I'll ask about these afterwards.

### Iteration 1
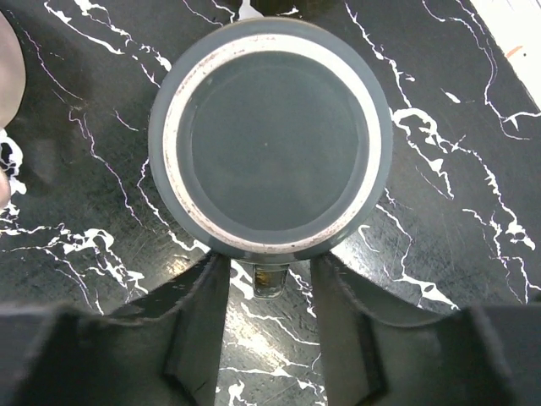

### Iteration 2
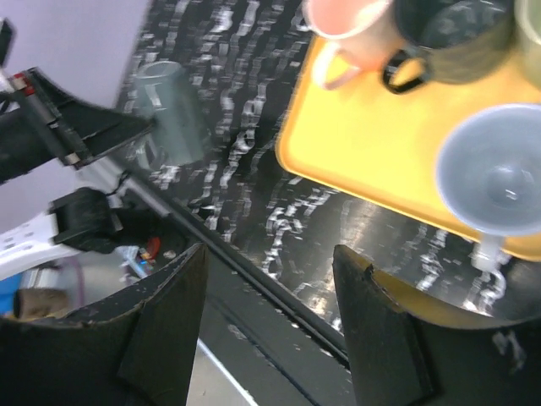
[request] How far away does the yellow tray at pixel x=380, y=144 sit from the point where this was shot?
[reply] By my estimate, the yellow tray at pixel x=380, y=144 is 35.5 centimeters from the camera.
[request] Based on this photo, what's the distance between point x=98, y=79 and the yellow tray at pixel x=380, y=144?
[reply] A straight line from point x=98, y=79 to the yellow tray at pixel x=380, y=144 would be 60.1 centimeters long.
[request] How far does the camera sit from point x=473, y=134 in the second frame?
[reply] The camera sees point x=473, y=134 in the second frame at a depth of 23.4 centimeters.
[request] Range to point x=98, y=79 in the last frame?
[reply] The distance between the lens and point x=98, y=79 in the last frame is 67.0 centimeters.
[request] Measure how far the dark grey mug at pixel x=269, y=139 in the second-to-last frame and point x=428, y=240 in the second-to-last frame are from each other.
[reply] Point x=428, y=240 in the second-to-last frame lies at a distance from the dark grey mug at pixel x=269, y=139 in the second-to-last frame of about 15.1 centimeters.
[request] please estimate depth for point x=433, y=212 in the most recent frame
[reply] The distance between the lens and point x=433, y=212 in the most recent frame is 31.9 centimeters.
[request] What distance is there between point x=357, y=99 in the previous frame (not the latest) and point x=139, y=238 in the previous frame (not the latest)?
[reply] Between point x=357, y=99 in the previous frame (not the latest) and point x=139, y=238 in the previous frame (not the latest), the distance is 15.5 centimeters.
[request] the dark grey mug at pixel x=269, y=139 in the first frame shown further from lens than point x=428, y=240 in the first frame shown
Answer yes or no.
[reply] No
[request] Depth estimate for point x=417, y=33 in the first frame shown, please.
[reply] Seen from the camera, point x=417, y=33 in the first frame shown lies at a depth of 18.4 centimeters.
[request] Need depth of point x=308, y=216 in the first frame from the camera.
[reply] The camera's distance to point x=308, y=216 in the first frame comes out to 11.5 centimeters.
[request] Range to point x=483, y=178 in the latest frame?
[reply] The camera's distance to point x=483, y=178 in the latest frame comes out to 27.6 centimeters.
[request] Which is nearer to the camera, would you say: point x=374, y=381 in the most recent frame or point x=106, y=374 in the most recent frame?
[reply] Of point x=374, y=381 in the most recent frame and point x=106, y=374 in the most recent frame, the shallower in depth is point x=106, y=374 in the most recent frame.
